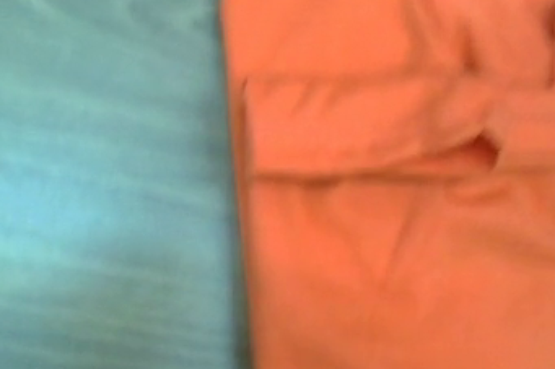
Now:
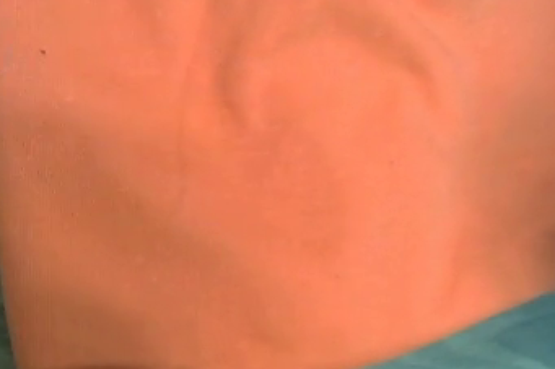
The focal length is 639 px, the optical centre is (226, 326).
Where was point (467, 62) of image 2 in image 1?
out of view
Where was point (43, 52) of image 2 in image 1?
[289, 270]
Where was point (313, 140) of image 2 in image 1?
[472, 314]
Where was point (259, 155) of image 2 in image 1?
[429, 325]
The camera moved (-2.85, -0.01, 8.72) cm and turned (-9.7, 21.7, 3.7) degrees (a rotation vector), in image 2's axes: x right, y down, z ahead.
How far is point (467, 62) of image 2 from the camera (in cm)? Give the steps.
Same point in image 1: out of view, so can't triangulate
Depth by eye ≈ 20.8 cm
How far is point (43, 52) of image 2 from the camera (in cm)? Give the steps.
Same point in image 1: (289, 270)
Lens distortion: small
Without the rotation = (289, 270) rotated by (9.7, -21.7, -3.7) degrees = (32, 157)
Disparity in y = 157 − 52 = 105 px
Pixels from centre = 157 − 326 = -169 px
Depth = (focal length × move down − pixels from centre × move ahead) ÷ disparity = (639 × (-0.01) − (-169) × 8.72) ÷ 105 = (-6.39 − (-1473.68)) ÷ 105 = 1467.29 ÷ 105 = 14.0 cm
